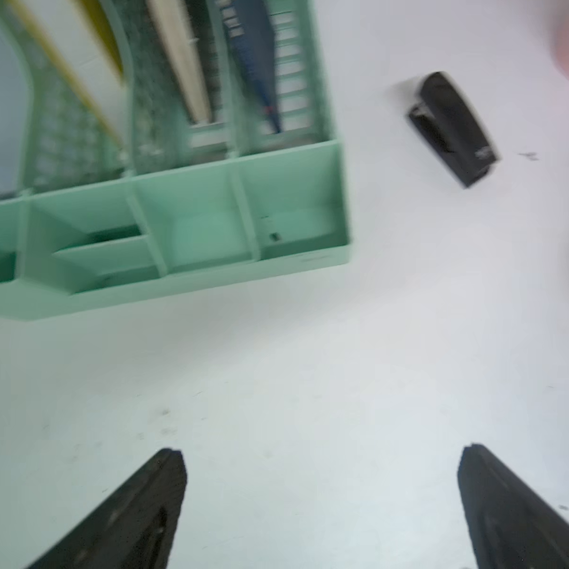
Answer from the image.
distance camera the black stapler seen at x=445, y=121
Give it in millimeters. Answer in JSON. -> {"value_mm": 298}
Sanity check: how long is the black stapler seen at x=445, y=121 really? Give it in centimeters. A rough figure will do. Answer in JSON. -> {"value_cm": 10}
